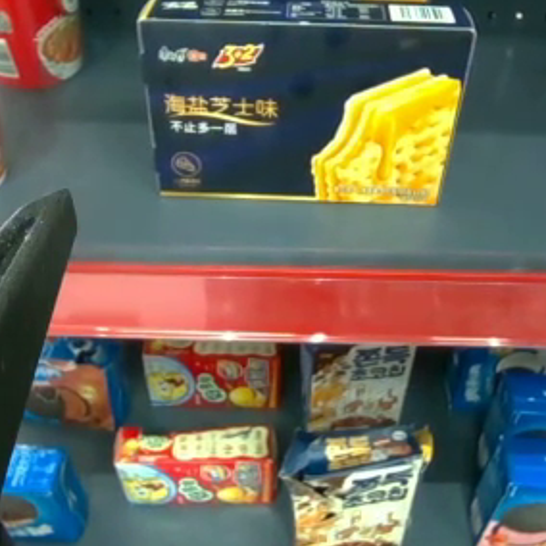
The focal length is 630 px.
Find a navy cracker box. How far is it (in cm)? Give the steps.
Position in the image: (304, 89)
Edge pixels: (146, 94), (459, 105)
Apparent span = √((459 - 146)² + (105 - 94)²) = 313 px
True span ≈ 15.2 cm
Depth = focal length × true span / apparent span = 630 × 15.2 / 313 = 30.6 cm
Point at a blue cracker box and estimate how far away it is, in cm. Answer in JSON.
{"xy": [45, 502], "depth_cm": 55.8}
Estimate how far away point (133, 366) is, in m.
0.715
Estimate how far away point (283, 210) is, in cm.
33.9
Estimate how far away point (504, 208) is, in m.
0.347
